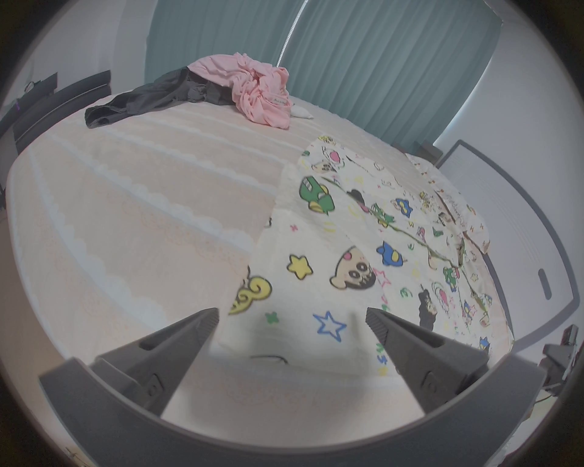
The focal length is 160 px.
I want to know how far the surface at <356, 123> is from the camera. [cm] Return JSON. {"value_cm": 121.3}
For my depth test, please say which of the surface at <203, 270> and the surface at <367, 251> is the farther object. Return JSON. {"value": "surface at <367, 251>"}
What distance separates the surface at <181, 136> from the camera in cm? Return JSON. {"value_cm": 19.0}
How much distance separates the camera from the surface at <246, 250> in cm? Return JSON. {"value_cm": 11.9}
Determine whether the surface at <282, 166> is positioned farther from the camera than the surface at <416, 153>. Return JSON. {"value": false}
